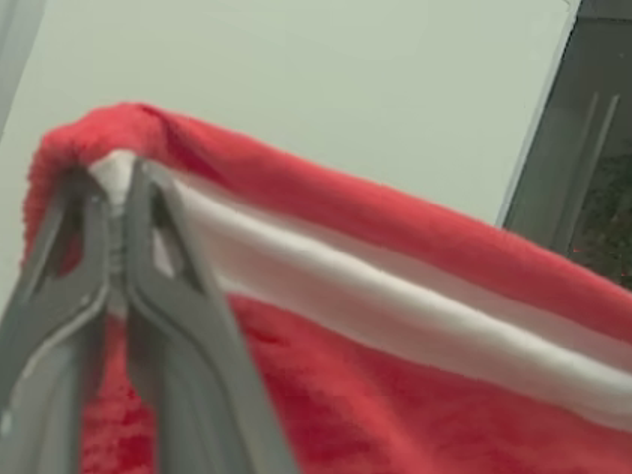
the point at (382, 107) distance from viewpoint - 106.0 centimeters
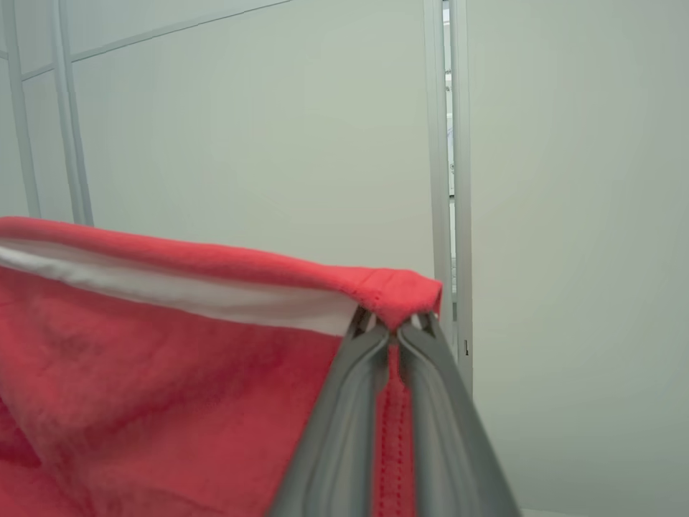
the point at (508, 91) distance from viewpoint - 62.4 centimeters
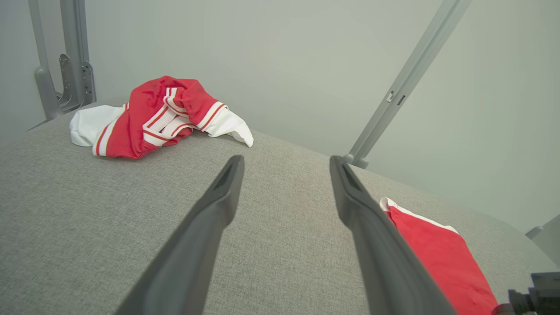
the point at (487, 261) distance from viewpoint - 36.1 centimeters
